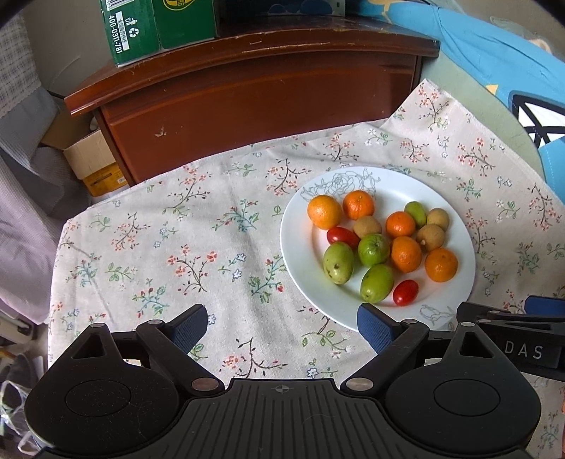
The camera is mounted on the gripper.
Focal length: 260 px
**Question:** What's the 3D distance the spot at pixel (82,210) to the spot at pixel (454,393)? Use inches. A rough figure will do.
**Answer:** About 24 inches

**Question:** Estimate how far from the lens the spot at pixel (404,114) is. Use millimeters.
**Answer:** About 332 millimeters

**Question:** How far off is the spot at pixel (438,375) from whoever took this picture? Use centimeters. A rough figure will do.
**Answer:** About 6 centimeters

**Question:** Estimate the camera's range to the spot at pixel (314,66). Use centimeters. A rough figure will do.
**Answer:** About 26 centimeters

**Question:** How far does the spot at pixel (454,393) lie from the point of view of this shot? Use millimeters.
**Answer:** About 48 millimeters

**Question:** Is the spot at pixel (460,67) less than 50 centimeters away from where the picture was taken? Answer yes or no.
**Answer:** Yes

